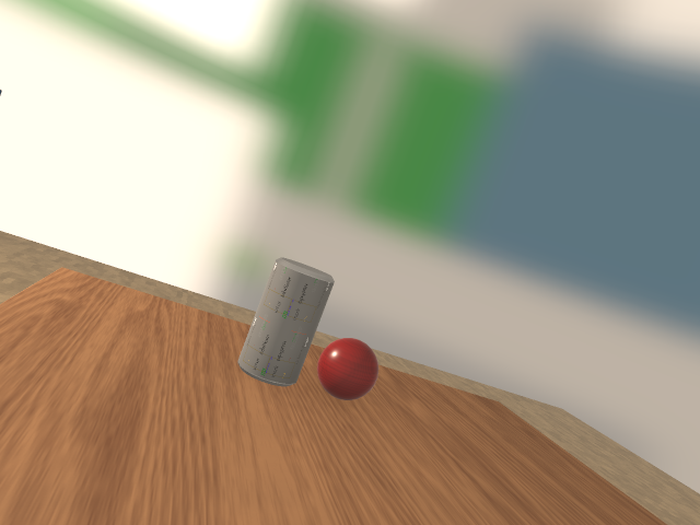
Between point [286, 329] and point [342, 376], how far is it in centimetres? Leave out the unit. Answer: 7.7
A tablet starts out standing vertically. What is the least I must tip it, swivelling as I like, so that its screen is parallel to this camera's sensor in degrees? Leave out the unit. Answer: 2
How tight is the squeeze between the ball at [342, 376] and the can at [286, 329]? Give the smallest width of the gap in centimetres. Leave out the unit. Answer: 1.5
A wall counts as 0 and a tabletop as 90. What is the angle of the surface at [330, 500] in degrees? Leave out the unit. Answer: 90
